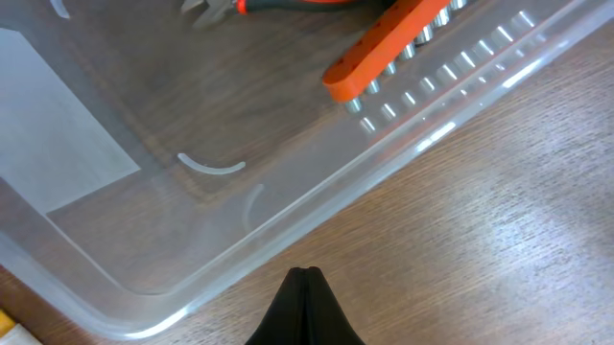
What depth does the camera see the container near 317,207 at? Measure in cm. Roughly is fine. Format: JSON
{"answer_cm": 19}
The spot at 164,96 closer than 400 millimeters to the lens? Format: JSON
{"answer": true}
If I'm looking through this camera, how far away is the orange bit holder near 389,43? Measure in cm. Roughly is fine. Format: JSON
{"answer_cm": 14}
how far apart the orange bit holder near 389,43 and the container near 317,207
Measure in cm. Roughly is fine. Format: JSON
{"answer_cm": 10}
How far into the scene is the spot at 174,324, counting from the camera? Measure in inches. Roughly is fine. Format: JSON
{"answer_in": 8}
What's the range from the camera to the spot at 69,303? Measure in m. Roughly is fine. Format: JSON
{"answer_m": 0.20}
